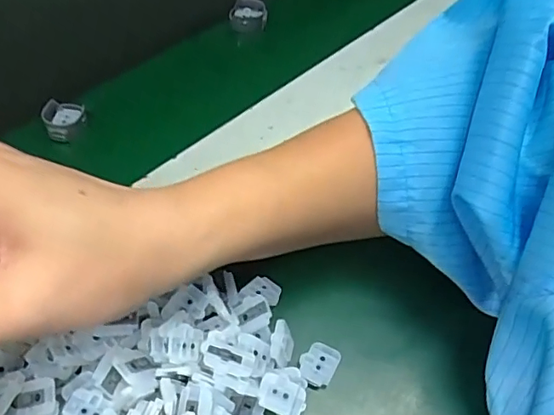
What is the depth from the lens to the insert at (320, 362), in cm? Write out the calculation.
Edges: (328, 346), (309, 385)
Actual size across the line of sight ≈ 2.1 cm
Size in the image = sqrt((328 - 309)^2 + (385 - 346)^2) = 43 px
Focal length ≈ 530 px
Depth = focal length * actual size / size in the image = 530 * 2.1 / 43 = 25.9 cm
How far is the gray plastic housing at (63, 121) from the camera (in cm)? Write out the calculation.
Edges: (40, 118), (86, 118)
Actual size across the line of sight ≈ 3.0 cm
Size in the image = 86 - 40 = 46 px
Depth = focal length * actual size / size in the image = 530 * 3.0 / 46 = 34.6 cm
